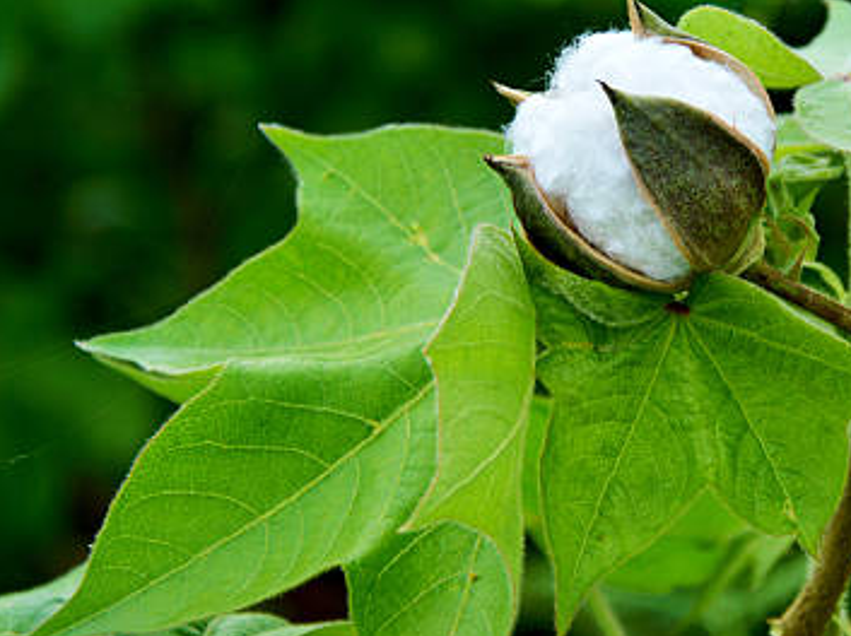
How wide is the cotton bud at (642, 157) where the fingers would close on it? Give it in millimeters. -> approx. 40 millimeters
